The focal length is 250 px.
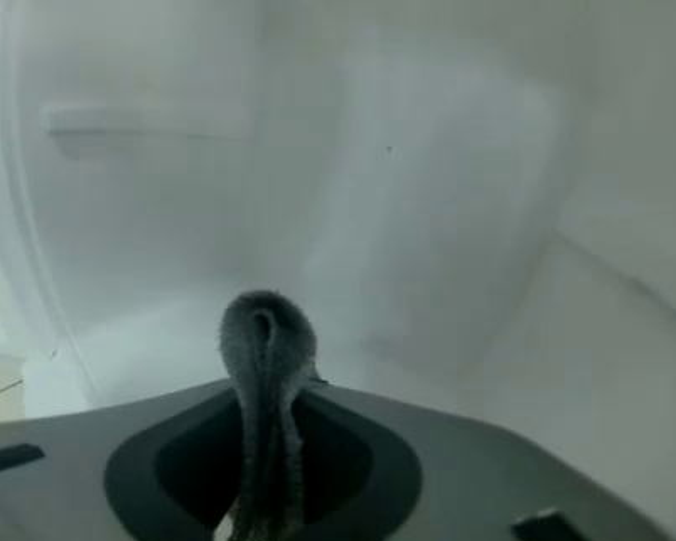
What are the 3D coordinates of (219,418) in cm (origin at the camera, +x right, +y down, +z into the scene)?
(-3.5, 4.9, 7.0)

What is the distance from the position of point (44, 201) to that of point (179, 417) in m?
0.12

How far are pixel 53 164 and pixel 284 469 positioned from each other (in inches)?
6.62

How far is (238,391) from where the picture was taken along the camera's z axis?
82mm

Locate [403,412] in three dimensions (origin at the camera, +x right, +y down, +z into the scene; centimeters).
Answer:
(2.3, 4.6, 8.1)

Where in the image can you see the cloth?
(265, 337)

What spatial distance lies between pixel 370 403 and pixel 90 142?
169mm

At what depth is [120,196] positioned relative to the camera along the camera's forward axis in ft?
0.33

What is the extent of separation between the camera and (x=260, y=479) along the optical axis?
0.08m

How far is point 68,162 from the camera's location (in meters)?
0.07

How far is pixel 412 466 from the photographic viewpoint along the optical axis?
0.06 m

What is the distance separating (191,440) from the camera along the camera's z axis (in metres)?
0.06

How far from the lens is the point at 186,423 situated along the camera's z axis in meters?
0.06

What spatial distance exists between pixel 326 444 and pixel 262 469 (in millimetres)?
27

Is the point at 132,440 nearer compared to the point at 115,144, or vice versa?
the point at 132,440

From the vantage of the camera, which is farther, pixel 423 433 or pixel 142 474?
pixel 423 433

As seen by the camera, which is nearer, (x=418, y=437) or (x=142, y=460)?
(x=142, y=460)

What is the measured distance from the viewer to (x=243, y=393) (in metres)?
0.08
